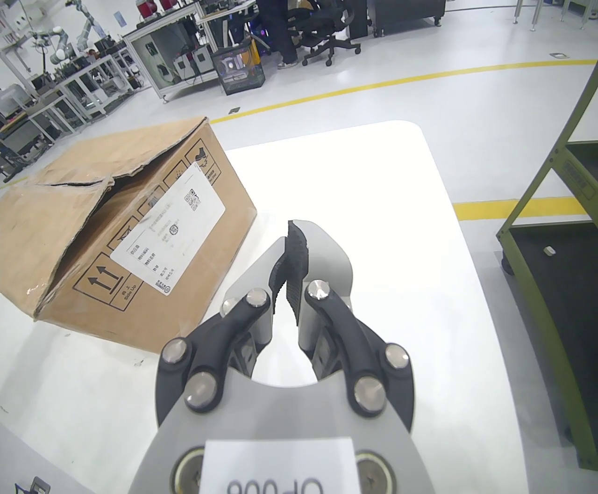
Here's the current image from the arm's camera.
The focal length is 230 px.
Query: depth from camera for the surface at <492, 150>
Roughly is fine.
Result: Looking through the camera, the surface at <492, 150> is about 110 cm away.
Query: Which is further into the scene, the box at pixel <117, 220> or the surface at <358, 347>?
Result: For the box at pixel <117, 220> versus the surface at <358, 347>, the deeper object is the box at pixel <117, 220>.
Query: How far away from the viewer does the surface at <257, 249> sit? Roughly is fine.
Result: From where the picture was taken, the surface at <257, 249> is about 33 cm away.
